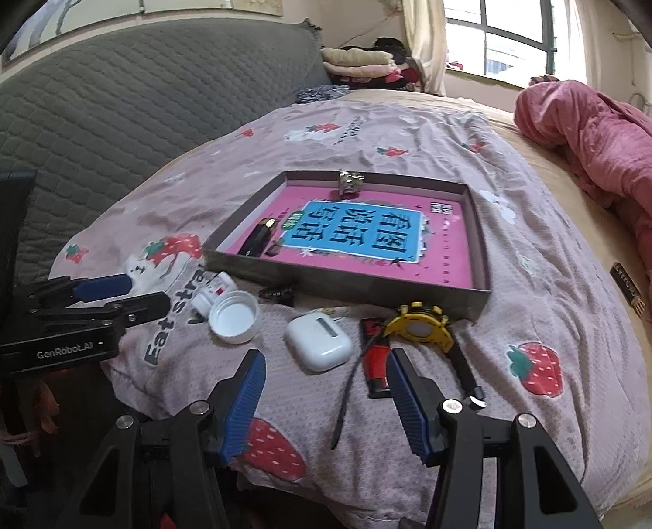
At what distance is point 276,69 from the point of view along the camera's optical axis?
110.1cm

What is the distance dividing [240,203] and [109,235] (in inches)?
10.72

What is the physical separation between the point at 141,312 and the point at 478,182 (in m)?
0.527

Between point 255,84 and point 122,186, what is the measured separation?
77.2 cm

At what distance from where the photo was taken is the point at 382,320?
234mm

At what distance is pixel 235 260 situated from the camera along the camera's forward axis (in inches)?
10.60

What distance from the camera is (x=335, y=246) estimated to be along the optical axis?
12.02 inches

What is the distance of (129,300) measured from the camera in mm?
135

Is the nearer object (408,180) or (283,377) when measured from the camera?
(283,377)

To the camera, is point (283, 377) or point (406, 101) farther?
point (406, 101)

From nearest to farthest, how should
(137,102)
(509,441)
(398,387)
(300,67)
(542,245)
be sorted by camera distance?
(509,441) < (398,387) < (542,245) < (137,102) < (300,67)

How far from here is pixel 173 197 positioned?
0.466 metres

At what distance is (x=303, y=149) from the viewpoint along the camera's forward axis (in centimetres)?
59.0

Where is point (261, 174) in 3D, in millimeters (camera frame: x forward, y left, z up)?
(502, 127, 180)

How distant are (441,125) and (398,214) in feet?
1.879

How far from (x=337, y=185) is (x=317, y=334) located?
28.0 cm

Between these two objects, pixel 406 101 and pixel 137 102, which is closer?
pixel 137 102

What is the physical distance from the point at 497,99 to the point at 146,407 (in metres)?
3.262

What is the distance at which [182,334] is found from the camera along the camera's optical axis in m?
0.236

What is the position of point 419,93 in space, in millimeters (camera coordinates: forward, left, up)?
(1399, -590, 1114)

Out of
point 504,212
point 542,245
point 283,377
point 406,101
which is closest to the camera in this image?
point 283,377

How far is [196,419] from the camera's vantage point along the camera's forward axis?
6.4 centimetres

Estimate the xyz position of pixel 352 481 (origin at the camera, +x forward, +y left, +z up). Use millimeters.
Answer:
(144, -19, -154)
